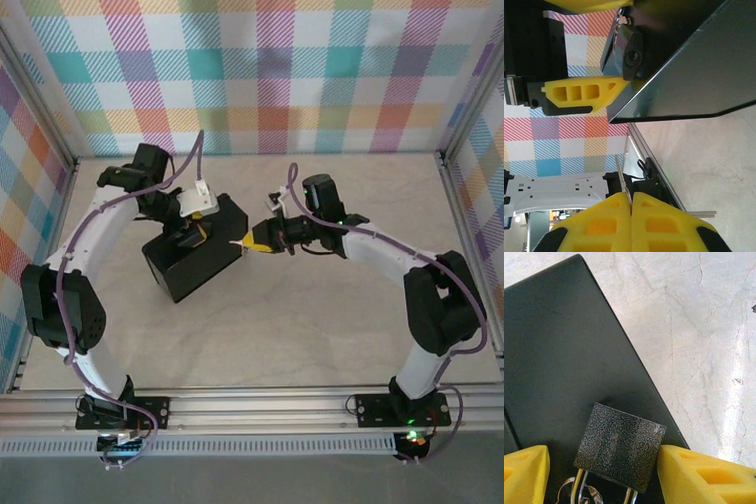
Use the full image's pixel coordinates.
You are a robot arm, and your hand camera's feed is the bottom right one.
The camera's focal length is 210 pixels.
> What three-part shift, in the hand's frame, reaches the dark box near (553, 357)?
left 2.5cm; up 3.6cm; forward 3.1cm
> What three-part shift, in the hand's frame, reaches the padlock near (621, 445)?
right 0.7cm; up 1.3cm; back 0.7cm
